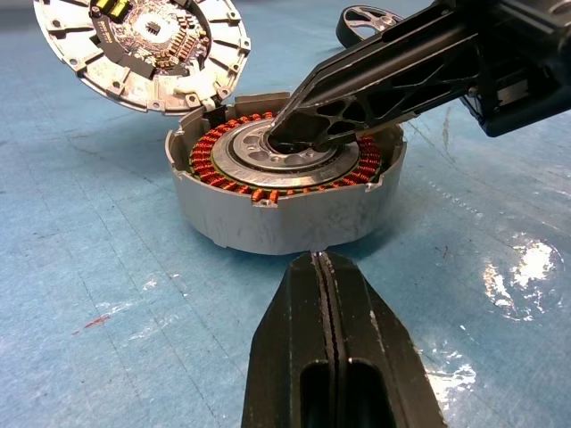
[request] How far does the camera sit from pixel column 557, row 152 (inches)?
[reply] 8.1
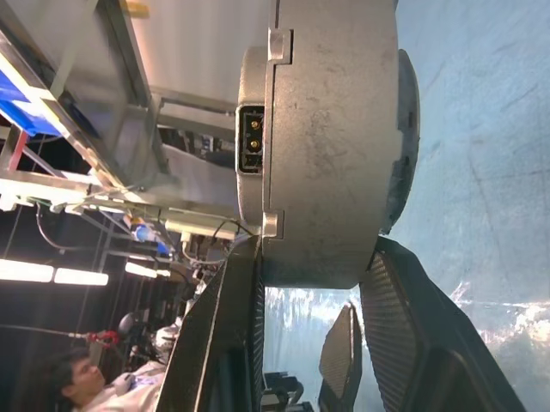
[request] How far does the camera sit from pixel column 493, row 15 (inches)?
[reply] 8.6
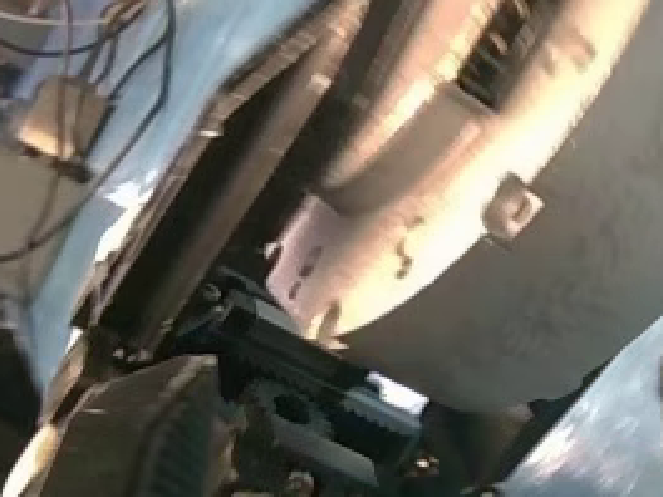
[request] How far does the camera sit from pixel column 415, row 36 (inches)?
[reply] 4.4
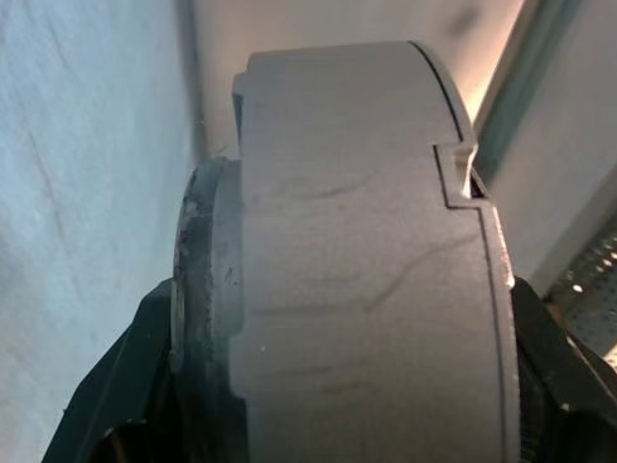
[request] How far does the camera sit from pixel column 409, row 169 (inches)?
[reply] 2.7
